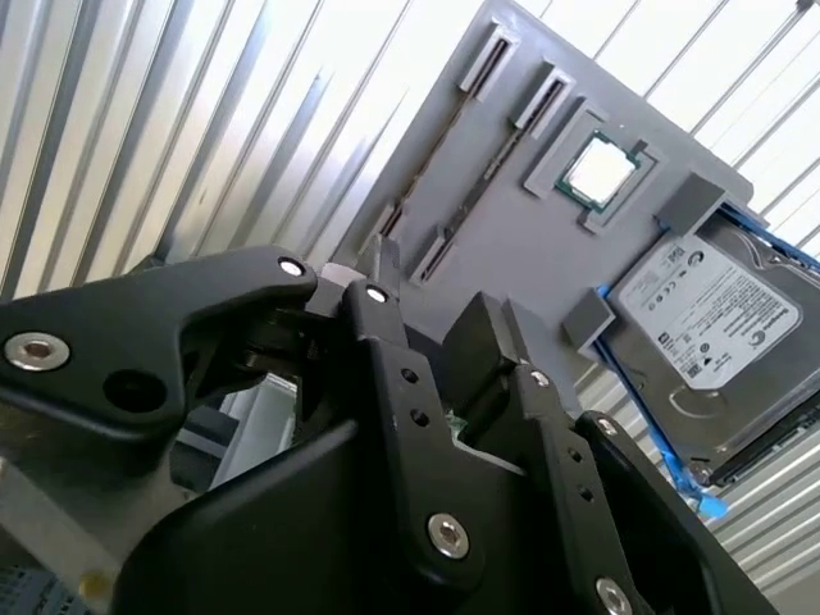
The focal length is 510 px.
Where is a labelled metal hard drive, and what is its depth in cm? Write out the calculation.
Position in the image: (713, 333)
Edges: (642, 399), (812, 272)
Apparent span = √((812 − 642)² + (399 − 272)²) = 212 px
Actual span ≈ 10.0 cm
Depth = focal length × actual span ÷ apparent span = 510 × 10.0 ÷ 212 = 24.1 cm
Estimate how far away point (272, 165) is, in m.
0.311
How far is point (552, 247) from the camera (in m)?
0.331
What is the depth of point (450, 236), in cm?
31.1
